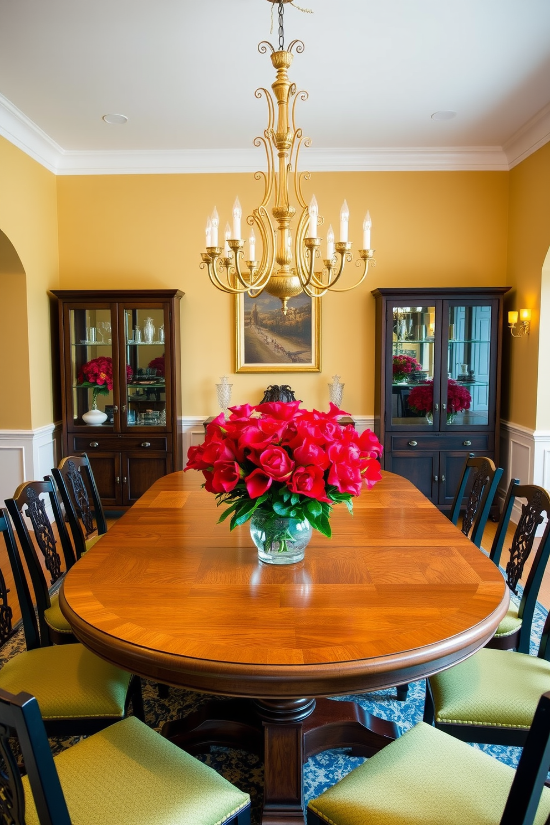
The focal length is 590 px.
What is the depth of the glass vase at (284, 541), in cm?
174.4
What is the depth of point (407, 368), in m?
4.664
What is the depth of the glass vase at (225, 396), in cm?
487.1
